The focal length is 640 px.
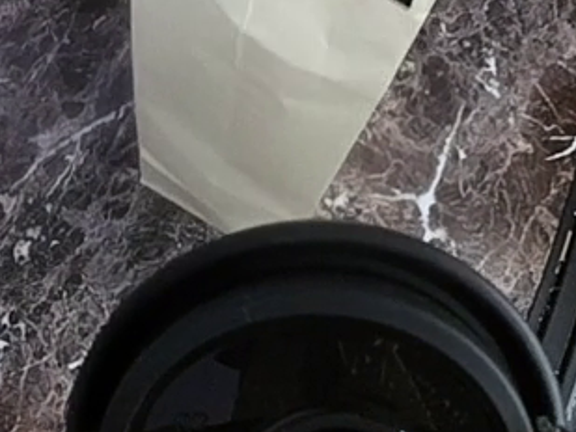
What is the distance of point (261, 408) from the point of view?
0.097 meters

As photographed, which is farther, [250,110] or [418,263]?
[250,110]

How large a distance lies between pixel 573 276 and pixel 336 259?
44.1 cm

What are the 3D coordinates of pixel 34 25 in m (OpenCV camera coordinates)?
(-0.200, -0.145, 0.458)

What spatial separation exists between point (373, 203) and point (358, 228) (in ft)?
1.211

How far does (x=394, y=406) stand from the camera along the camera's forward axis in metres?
0.097

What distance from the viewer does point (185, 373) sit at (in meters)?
0.097

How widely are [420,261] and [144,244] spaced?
0.341 metres

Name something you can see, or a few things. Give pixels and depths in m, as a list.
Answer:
- black lid [312,427]: 0.095 m

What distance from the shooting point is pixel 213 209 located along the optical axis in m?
0.411

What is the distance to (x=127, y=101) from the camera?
0.454 metres

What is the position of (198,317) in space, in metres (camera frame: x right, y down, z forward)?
(-0.014, 0.016, 0.097)

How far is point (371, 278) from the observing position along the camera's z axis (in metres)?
0.102

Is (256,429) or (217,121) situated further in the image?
(217,121)

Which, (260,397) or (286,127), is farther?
(286,127)

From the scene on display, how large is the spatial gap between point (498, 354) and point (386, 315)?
2.1 centimetres

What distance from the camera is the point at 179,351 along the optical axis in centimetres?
9.5

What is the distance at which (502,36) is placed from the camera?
560 millimetres
